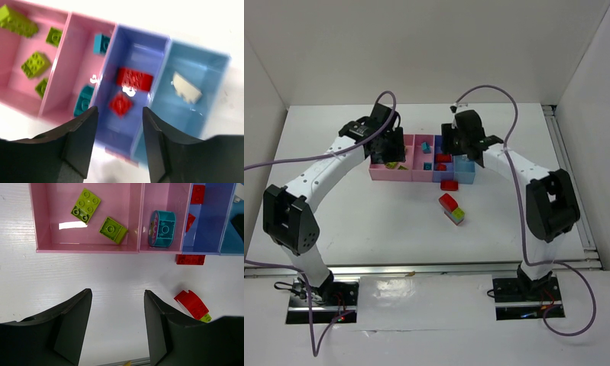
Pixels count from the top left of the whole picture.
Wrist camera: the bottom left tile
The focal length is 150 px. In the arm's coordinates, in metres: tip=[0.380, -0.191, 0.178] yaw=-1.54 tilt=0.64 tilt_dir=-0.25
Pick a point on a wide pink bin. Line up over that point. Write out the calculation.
Wide pink bin: pixel (42, 220)
Spot straight below the gripper: (103, 262)
Gap right in the picture ≈ -0.094 m
Gap up in the picture ≈ 0.076 m
Picture right, in the arm's axes = (cos(yaw), sin(yaw)) = (cos(-1.54), sin(-1.54)) = (0.031, -1.000)
Picture up, in the arm's axes = (-sin(yaw), cos(yaw)) = (1.000, 0.031)
Move = gap right · picture right + gap up · picture up = -0.094 · (0.031, -1.000) + 0.076 · (1.000, 0.031) = (0.073, 0.096) m
New position = tip + move = (0.380, -0.191) + (0.073, 0.096) = (0.453, -0.095) m
Length of the move = √(0.073² + 0.096²) = 0.121 m
Lined up to begin with (within 0.02 m)? 0.121 ≥ 0.02, so no
